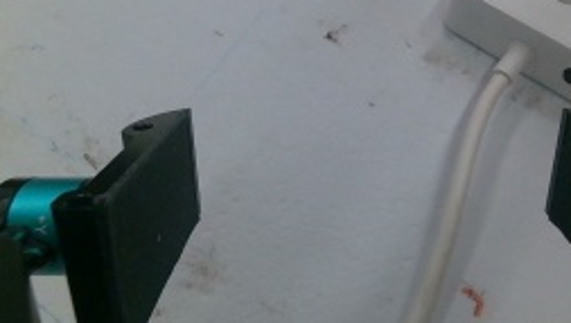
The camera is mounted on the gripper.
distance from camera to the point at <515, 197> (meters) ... 0.196
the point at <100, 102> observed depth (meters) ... 0.244
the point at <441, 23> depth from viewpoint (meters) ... 0.236
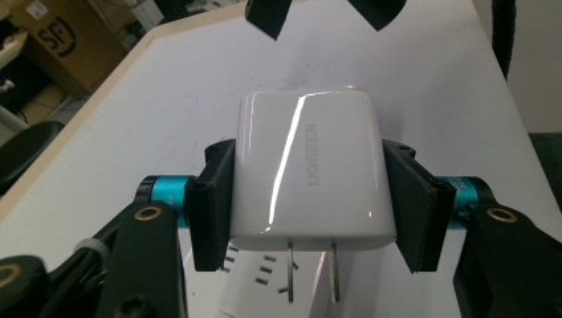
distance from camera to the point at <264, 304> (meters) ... 0.150
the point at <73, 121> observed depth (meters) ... 0.463
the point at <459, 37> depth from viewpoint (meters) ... 0.277
